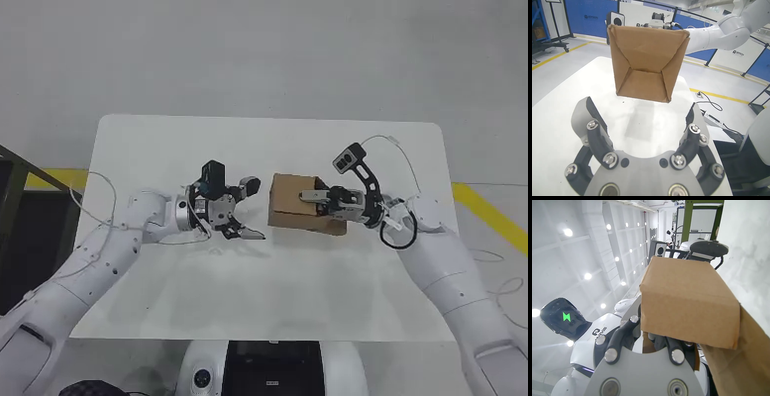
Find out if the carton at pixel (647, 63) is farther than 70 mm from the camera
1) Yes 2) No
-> 1
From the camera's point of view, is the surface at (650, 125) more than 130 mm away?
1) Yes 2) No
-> 1
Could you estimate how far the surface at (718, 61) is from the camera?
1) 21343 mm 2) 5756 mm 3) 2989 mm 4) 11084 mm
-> 3
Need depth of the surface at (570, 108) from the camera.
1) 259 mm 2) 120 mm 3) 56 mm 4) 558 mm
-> 1
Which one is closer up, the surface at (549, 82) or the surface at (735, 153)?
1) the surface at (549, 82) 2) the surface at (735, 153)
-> 2
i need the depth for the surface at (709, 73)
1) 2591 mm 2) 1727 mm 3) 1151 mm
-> 1
